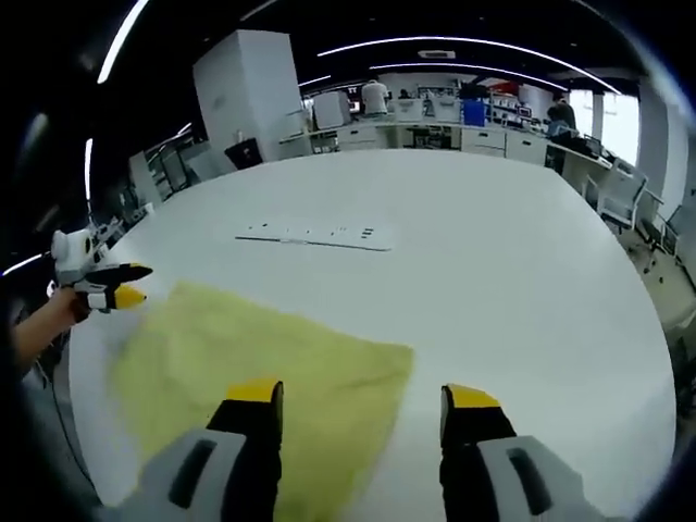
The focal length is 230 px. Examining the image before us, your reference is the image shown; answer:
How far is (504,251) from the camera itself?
0.809ft

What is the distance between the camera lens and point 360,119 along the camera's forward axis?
2204mm

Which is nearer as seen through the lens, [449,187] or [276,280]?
[276,280]

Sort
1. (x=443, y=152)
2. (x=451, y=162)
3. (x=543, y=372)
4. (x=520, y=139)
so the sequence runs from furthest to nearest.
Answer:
(x=520, y=139) → (x=443, y=152) → (x=451, y=162) → (x=543, y=372)

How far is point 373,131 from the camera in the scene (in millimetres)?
1758

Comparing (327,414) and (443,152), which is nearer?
(327,414)

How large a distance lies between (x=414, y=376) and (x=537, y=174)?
685 mm

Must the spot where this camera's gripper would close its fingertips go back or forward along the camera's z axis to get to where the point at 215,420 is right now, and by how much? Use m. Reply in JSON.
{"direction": "back", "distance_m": 0.066}

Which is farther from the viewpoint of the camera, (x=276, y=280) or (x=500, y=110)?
(x=500, y=110)

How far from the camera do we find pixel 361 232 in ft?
1.05

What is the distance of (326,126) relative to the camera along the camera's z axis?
6.191ft

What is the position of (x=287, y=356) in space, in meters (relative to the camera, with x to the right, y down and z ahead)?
(-0.062, 0.066, 0.184)

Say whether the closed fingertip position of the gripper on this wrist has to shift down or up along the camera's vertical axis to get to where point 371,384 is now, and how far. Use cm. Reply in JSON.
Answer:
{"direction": "down", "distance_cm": 2.2}

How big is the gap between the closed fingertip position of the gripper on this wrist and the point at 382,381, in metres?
0.04

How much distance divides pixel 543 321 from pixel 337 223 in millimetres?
306

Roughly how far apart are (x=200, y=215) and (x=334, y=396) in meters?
0.68

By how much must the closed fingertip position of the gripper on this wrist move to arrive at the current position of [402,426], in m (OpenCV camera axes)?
(0.019, 0.046, 0.004)

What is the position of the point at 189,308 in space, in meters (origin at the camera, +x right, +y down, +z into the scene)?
(-0.231, 0.039, 0.250)

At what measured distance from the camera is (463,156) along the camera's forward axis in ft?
1.96

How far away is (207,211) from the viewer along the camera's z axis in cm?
57.9

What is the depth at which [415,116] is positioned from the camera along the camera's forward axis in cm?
159.5

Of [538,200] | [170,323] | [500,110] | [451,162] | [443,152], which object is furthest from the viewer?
[500,110]

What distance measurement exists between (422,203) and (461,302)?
0.719 ft

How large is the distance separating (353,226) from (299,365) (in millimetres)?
222

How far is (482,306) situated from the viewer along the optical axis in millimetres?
195

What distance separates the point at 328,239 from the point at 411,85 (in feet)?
22.30

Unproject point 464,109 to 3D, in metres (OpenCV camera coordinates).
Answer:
(0.931, -1.500, 1.444)
